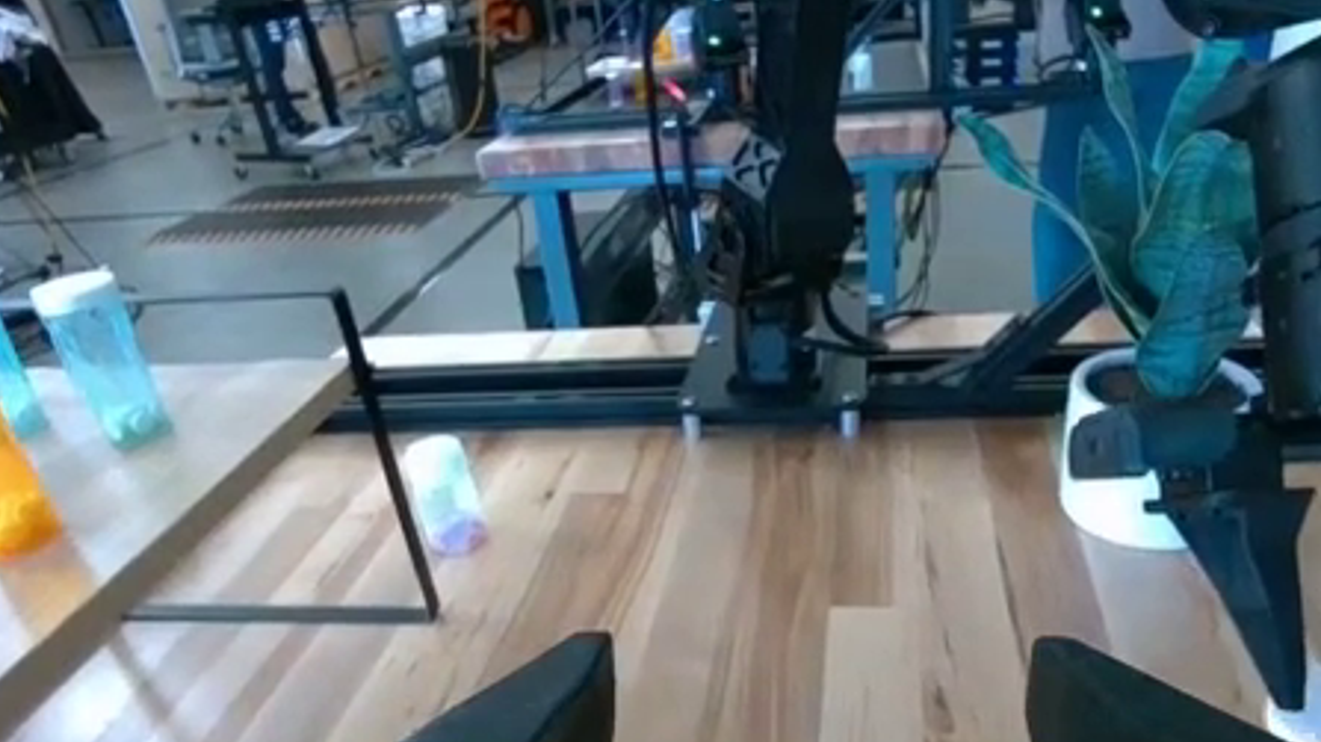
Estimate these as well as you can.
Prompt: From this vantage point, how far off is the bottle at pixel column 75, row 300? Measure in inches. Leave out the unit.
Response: 13.8

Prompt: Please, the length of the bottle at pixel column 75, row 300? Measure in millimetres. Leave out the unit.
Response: 66

